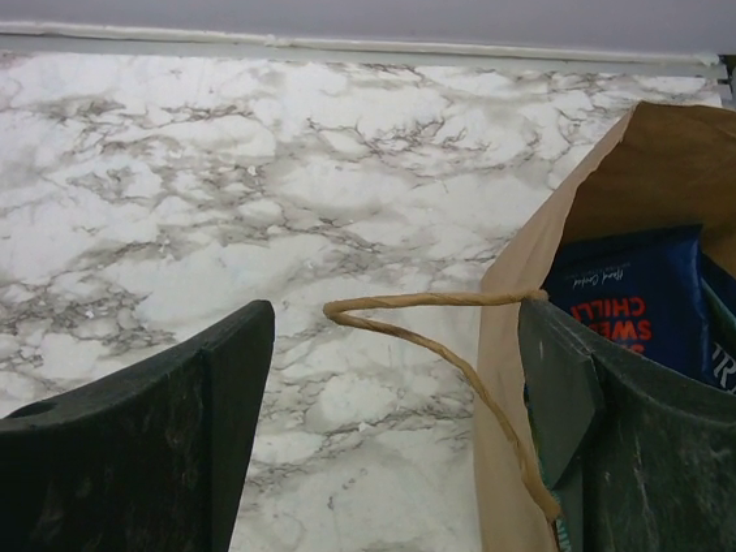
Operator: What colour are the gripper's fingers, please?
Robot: Black
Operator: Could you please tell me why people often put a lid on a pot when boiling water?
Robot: A lid keeps the heat in, so the water boils faster.
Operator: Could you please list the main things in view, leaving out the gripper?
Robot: Paper bag with a handle, packets, marbled surface
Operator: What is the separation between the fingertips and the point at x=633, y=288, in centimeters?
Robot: 25.6 centimeters
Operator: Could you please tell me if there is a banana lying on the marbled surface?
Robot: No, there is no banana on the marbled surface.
